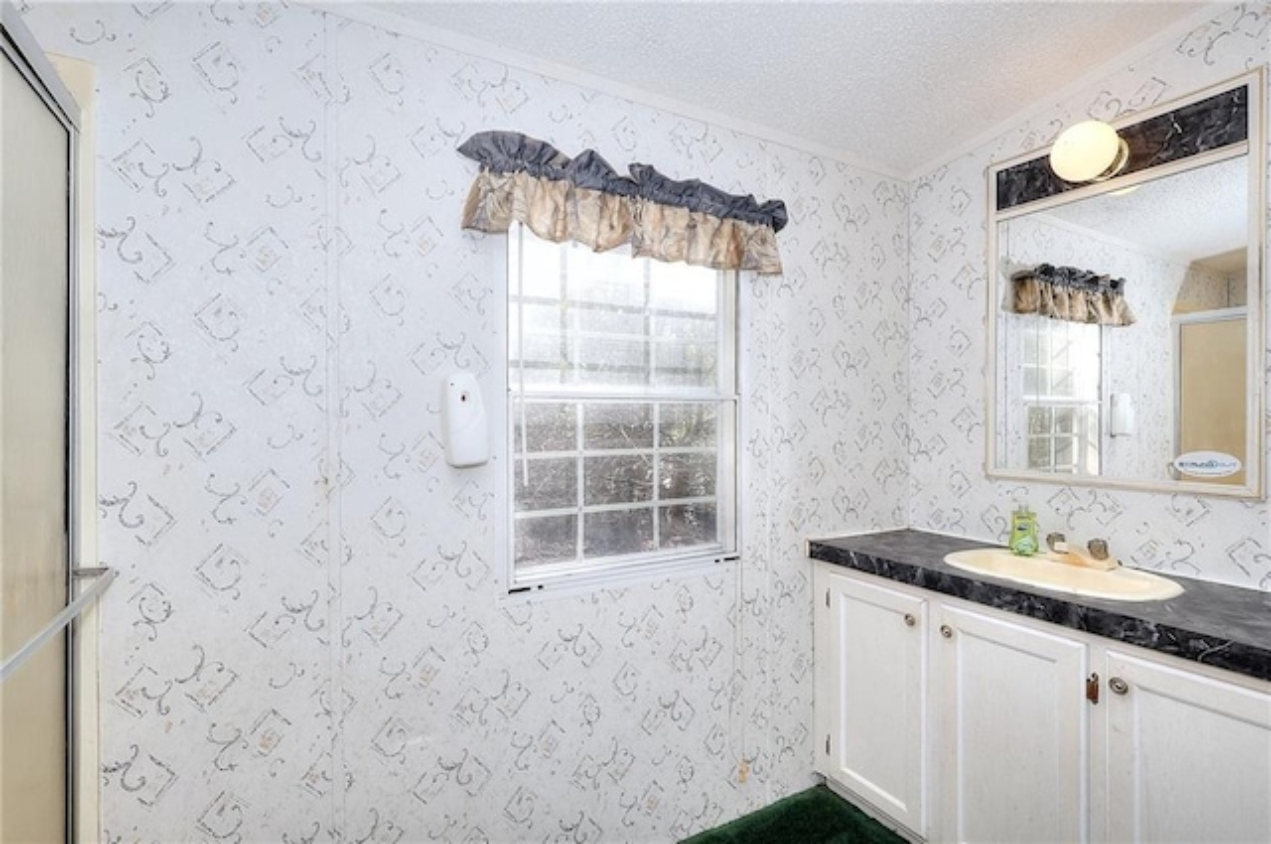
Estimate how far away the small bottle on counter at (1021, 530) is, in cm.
210.0
